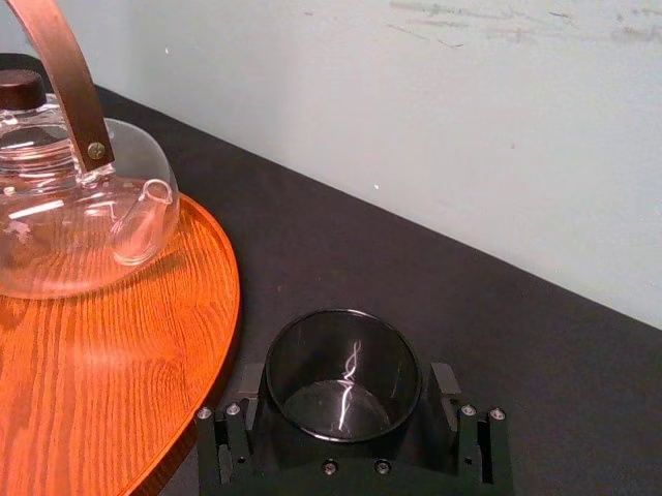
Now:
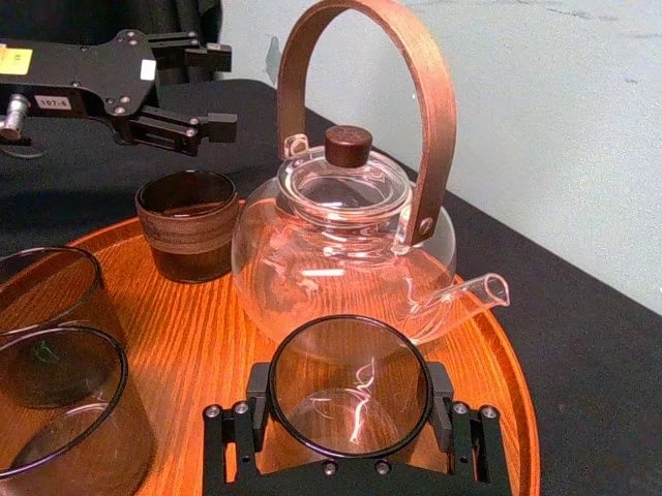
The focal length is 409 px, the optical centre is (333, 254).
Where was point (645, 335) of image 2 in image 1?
[360, 222]
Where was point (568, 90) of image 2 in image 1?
[272, 26]
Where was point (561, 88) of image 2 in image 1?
[267, 25]
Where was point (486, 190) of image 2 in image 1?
[244, 130]
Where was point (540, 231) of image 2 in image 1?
[290, 158]
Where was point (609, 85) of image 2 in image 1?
[296, 18]
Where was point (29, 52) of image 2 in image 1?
out of view
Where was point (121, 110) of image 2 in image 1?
out of view
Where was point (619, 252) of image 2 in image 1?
[342, 162]
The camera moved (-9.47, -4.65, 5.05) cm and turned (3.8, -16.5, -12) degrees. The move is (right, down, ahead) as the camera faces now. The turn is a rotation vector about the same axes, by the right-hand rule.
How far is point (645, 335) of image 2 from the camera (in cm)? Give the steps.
Same point in image 1: (360, 222)
Lens distortion: small
With the camera's turn undone = (360, 222) rotated by (-3.8, 16.5, 12) degrees = (487, 268)
Shift in x = 487 - 645 = -158 px
Pixels from centre = 487 - 333 = 154 px
Depth = (focal length * move right - pixels from centre * move ahead) / shift = (409 * (-9.47) - 154 * 5.05) / (-158) = (-3873.23 - 777.7) / (-158) = -4650.93 / (-158) = 29.4 cm
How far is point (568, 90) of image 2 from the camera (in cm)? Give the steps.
Same point in image 1: (272, 26)
Lens distortion: small
With the camera's turn undone = (272, 26) rotated by (-3.8, 16.5, 12) degrees = (435, 62)
Shift in x = 435 - 568 = -133 px
Pixels from centre = 435 - 333 = 102 px
Depth = (focal length * move right - pixels from centre * move ahead) / shift = (409 * (-9.47) - 102 * 5.05) / (-133) = (-3873.23 - 515.1) / (-133) = -4388.33 / (-133) = 33.0 cm
